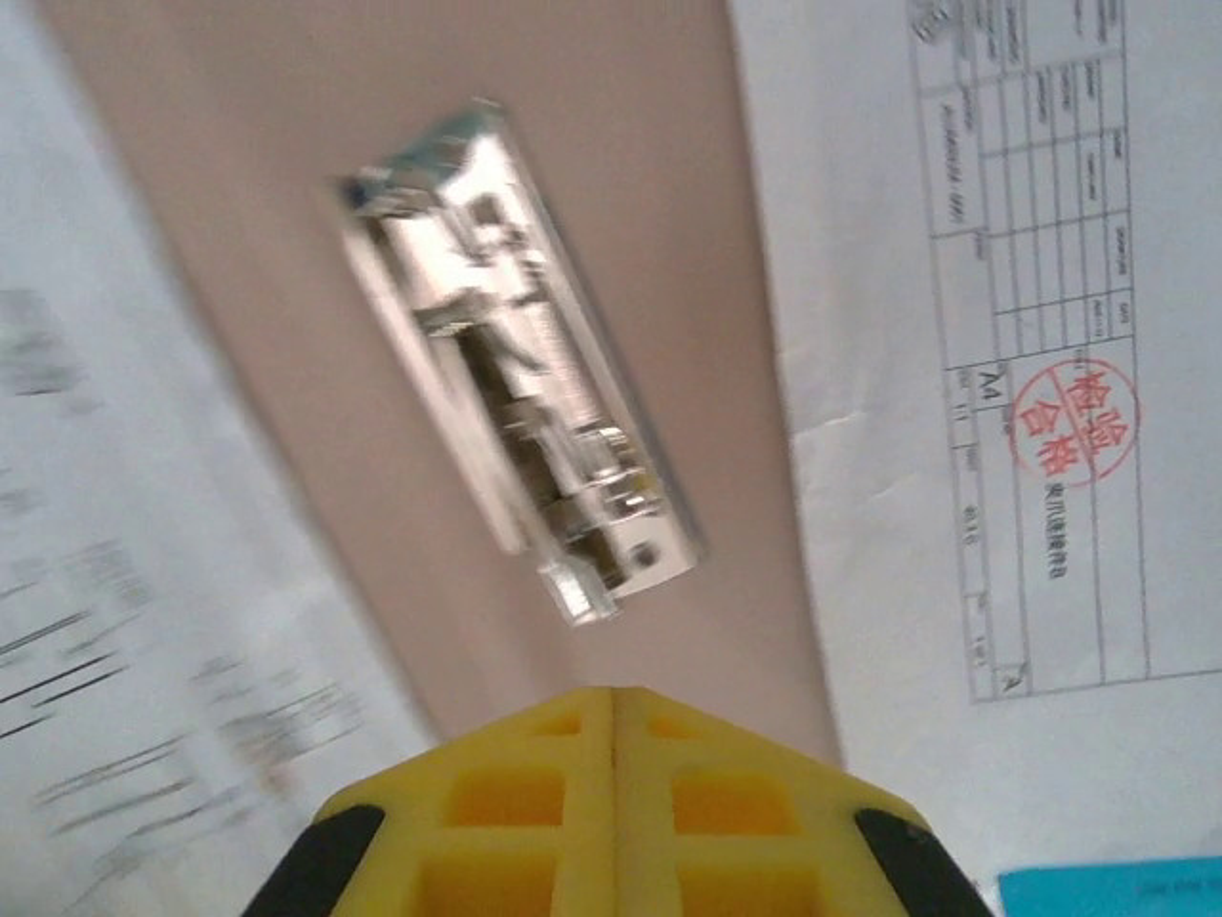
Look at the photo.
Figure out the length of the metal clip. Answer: Approximately 102 mm
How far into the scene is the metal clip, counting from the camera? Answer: Approximately 152 mm
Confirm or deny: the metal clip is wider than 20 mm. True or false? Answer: True
